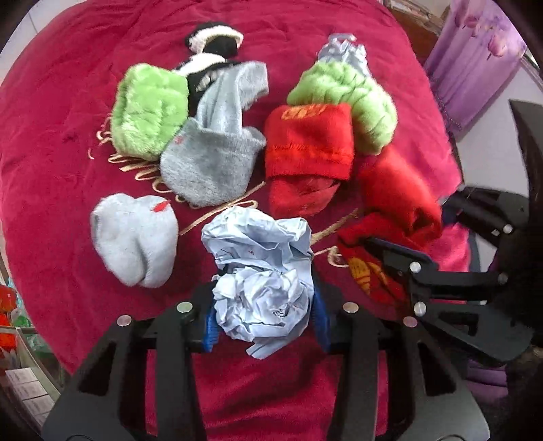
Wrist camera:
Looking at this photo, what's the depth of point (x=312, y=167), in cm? 13.2 centimeters.
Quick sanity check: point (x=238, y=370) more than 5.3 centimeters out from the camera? Yes.
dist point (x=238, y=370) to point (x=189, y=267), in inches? 3.3 inches.
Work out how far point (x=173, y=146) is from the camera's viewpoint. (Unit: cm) 15.3 centimeters.
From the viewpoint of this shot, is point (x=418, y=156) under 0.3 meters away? Yes.
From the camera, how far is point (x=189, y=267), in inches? 5.6 inches.
